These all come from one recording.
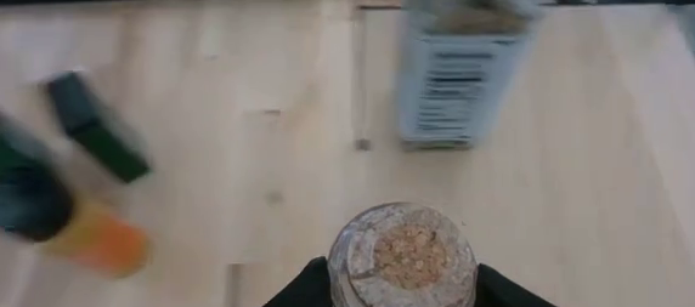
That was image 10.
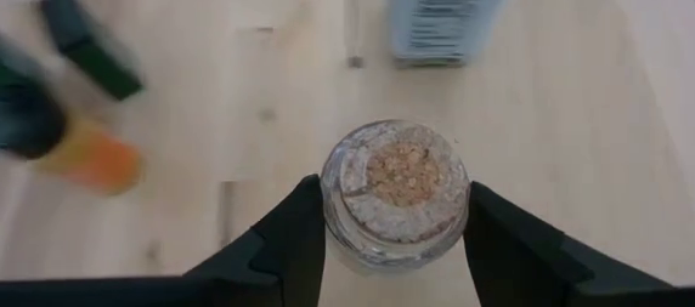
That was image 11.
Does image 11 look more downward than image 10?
yes
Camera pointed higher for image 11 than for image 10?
no
